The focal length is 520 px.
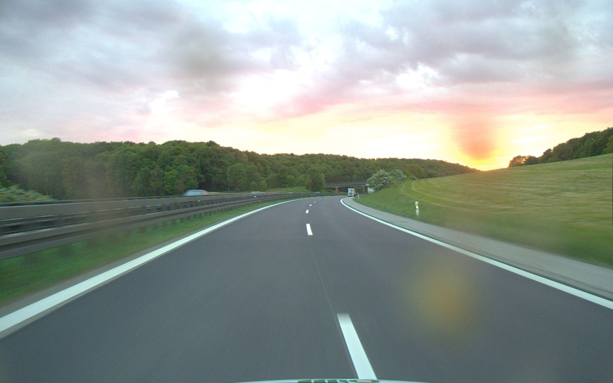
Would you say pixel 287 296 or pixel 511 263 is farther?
pixel 511 263

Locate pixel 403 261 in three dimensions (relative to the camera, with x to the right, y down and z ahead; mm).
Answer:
(2046, 1549, 11471)

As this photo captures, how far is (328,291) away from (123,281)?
3430 mm

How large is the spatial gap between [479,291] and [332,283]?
2.36 m

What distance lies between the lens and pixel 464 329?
5810 millimetres

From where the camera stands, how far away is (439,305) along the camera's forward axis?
7012 millimetres

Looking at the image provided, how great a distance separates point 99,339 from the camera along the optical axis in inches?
208

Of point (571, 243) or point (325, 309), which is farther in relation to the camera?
point (571, 243)

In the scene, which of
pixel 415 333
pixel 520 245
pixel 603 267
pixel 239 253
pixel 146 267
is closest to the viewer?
pixel 415 333

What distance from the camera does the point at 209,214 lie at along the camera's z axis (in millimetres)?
27935

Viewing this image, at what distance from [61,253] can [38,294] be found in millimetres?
3612

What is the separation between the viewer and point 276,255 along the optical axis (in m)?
12.3

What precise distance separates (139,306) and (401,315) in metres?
3.40

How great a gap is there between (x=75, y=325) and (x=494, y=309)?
5233 mm

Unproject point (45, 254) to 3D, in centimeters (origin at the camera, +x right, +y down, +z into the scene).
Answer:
(-531, 126, 1030)

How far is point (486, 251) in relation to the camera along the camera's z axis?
13.5m

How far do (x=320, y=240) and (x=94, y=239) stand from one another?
7.06 m

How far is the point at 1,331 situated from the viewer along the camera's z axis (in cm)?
544

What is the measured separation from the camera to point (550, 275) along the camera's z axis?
965 cm

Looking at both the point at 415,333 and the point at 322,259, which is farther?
the point at 322,259

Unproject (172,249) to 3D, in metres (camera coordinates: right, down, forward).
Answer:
(-3.50, 1.47, 13.04)

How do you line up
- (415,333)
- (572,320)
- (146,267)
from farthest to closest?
1. (146,267)
2. (572,320)
3. (415,333)

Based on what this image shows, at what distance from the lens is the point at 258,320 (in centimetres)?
619
